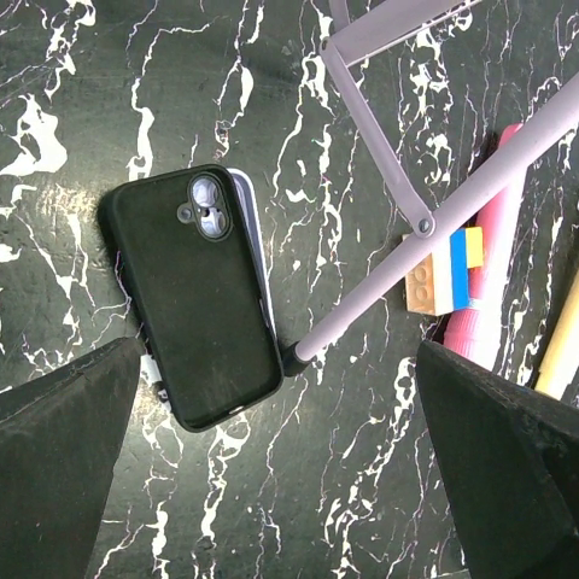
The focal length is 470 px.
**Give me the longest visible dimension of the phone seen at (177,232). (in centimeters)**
15.3 centimeters.

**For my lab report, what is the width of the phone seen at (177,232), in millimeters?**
77 millimeters.

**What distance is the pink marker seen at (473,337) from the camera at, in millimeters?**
383 millimeters.

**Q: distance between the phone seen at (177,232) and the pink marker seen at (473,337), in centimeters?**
25.2 centimeters.

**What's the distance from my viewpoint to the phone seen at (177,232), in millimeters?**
274 millimeters.

